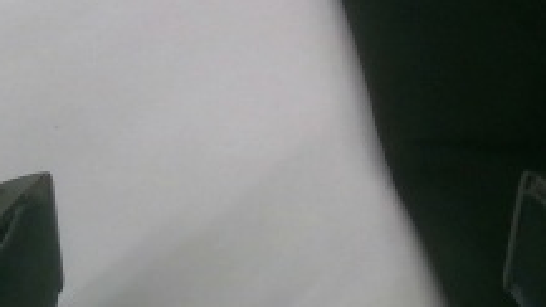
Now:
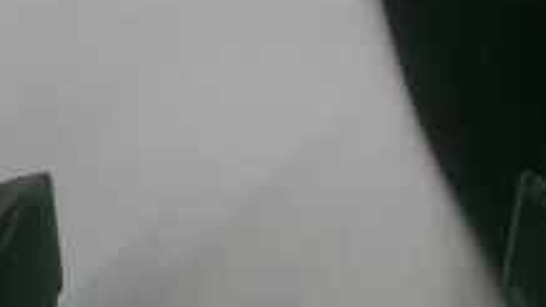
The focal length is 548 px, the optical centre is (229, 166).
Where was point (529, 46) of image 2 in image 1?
out of view
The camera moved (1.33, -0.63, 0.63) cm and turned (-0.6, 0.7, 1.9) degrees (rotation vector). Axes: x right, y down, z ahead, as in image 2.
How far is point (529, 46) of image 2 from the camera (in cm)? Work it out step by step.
Same point in image 1: out of view, so can't triangulate
Depth by eye ~ 17.7 cm
